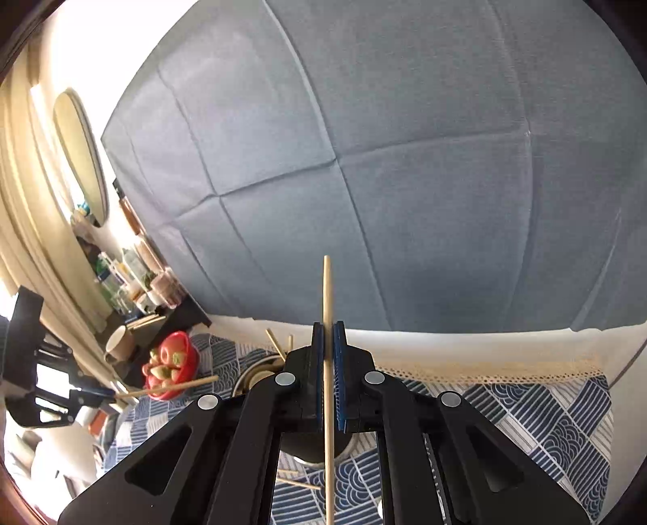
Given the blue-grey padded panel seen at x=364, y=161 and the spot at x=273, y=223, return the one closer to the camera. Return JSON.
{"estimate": "blue-grey padded panel seen at x=364, y=161"}
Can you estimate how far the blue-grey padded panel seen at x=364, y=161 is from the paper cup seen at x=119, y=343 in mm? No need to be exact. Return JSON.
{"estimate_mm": 744}
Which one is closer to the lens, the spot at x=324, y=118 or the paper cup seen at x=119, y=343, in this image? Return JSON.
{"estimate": "spot at x=324, y=118"}
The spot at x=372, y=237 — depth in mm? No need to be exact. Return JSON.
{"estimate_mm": 307}
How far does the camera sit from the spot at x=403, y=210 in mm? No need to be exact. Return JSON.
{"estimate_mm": 266}
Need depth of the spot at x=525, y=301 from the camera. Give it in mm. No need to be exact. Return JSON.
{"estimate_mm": 266}
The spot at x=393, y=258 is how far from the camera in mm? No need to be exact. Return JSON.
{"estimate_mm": 315}
